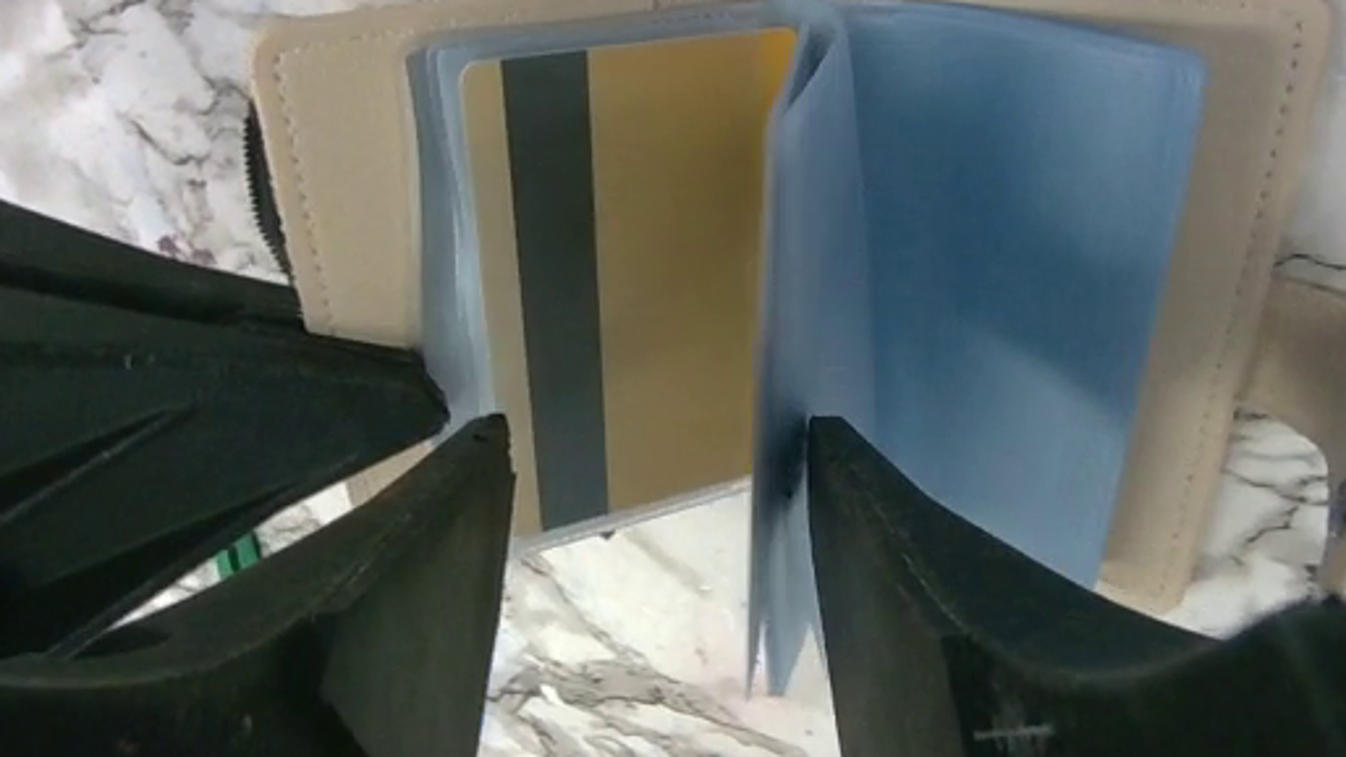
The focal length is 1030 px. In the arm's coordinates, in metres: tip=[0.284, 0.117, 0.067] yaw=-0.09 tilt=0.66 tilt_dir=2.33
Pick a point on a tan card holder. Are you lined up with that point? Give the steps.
Tan card holder: at (1245, 336)
Spot straight below the gripper: (710, 389)
Error right in the picture ≈ 0.071 m
Error up in the picture ≈ 0.009 m
Picture right, in the arm's axes = (cos(yaw), sin(yaw)) = (cos(-0.09), sin(-0.09)) = (0.996, -0.090)
Picture up, in the arm's axes = (-sin(yaw), cos(yaw)) = (0.090, 0.996)
Move = error right × picture right + error up × picture up = 0.071 × (0.996, -0.090) + 0.009 × (0.090, 0.996) = (0.072, 0.003) m
Goal = tip + move = (0.284, 0.117) + (0.072, 0.003) = (0.356, 0.120) m
Distance to move = √(0.072² + 0.003²) = 0.072 m
Lined up (within 0.02 m)? 0.072 ≥ 0.02, so no
